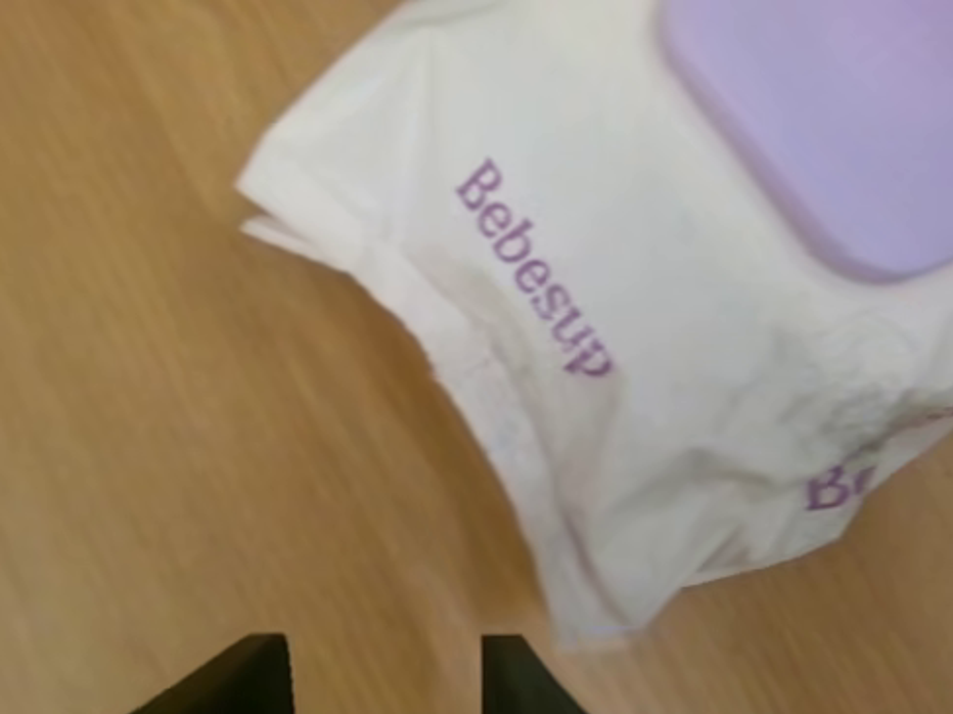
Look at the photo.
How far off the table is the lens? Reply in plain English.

The camera is at 6.8 inches.

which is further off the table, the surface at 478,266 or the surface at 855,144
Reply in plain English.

The surface at 855,144 is higher.

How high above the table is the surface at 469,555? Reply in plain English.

It's 0.0 inches up.

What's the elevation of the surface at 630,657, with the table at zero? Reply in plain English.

Its height is 0.0 inches.

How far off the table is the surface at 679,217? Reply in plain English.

Its height is 2.7 inches.

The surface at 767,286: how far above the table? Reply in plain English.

It's 2.8 inches up.

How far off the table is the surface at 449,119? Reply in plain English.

Its height is 2.4 inches.

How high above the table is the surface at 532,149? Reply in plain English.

Its height is 2.5 inches.

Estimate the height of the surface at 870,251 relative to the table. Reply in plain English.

Its height is 2.9 inches.

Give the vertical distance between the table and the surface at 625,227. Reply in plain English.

It's 2.6 inches up.

